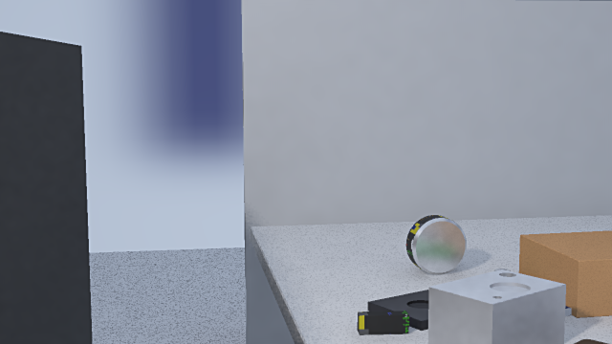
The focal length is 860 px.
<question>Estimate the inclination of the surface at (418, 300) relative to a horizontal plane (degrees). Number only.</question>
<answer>6</answer>
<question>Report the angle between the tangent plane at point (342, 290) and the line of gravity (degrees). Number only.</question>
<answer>90</answer>
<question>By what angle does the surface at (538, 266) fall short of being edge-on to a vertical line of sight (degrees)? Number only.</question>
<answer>0</answer>
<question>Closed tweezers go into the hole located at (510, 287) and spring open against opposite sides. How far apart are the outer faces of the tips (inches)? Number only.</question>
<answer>1.7</answer>
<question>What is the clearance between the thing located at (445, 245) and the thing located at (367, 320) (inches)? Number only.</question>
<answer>9.9</answer>
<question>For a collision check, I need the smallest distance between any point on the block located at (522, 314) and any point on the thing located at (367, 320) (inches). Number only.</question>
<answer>1.7</answer>
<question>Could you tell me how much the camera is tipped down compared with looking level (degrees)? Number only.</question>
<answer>7</answer>
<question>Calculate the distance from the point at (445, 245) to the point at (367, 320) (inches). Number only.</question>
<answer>12.1</answer>
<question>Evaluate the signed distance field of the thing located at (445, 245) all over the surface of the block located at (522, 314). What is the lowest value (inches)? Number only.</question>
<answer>9.5</answer>
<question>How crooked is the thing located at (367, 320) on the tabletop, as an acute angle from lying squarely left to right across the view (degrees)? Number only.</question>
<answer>4</answer>
